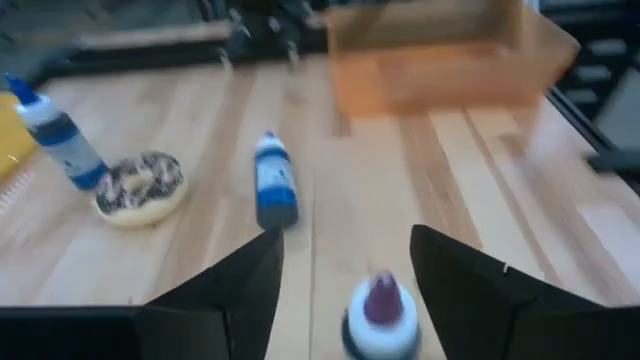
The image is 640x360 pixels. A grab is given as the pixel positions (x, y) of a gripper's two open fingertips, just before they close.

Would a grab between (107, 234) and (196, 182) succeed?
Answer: Yes

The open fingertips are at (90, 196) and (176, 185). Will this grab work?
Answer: No

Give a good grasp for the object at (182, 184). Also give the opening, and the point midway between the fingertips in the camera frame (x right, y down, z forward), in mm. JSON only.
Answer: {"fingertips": [[101, 223], [190, 173]], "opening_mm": 90, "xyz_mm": [-168, 14, 312]}

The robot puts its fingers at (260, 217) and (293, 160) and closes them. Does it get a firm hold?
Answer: No

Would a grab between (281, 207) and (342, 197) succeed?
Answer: No

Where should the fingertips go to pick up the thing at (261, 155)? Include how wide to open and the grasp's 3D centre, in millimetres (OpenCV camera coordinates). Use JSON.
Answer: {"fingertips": [[249, 191], [306, 182]], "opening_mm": 54, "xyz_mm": [-41, 3, 304]}

